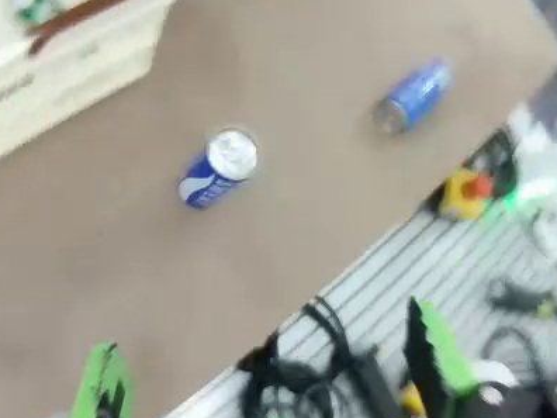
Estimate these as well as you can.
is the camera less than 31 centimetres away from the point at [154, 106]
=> No.
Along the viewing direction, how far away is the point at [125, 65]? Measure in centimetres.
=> 51.7 centimetres.
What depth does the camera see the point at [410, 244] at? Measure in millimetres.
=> 836 millimetres.
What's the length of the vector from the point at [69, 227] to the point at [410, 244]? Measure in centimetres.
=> 55.0 centimetres.
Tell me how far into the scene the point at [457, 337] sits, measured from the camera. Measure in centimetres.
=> 83.7 centimetres.
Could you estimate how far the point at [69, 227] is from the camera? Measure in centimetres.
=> 51.2 centimetres.
